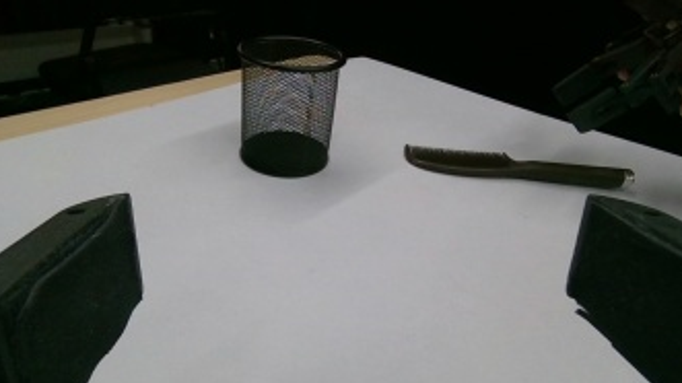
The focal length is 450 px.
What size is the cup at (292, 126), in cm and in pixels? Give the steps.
True size ≈ 12.6 cm
Edge pixels: (292, 38), (292, 176)
Size in the image = 176 − 38 = 138 px
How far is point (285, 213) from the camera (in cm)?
35.1
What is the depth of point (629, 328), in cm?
7.9
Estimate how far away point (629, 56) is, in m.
0.395
